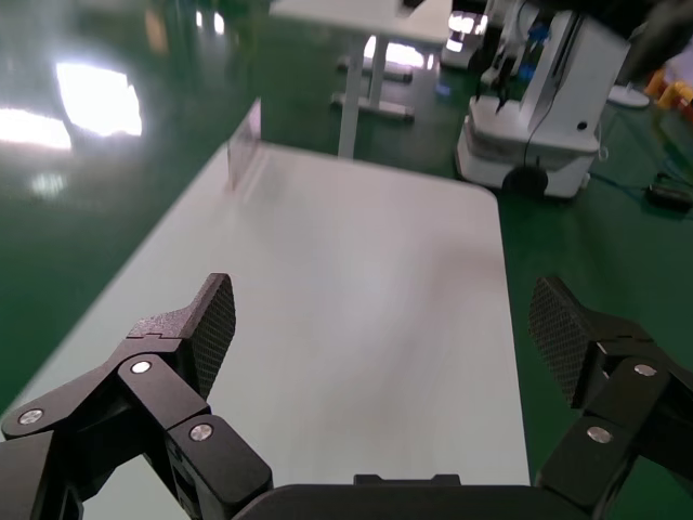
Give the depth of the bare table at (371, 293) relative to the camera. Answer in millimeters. Around 652 mm
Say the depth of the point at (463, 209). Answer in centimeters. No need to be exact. Around 85 cm
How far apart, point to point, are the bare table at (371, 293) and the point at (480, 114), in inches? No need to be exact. Around 47 in
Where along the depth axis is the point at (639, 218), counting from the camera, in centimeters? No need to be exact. Around 176 cm
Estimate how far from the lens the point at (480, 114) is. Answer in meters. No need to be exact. Around 1.62 m
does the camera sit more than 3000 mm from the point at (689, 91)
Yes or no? No
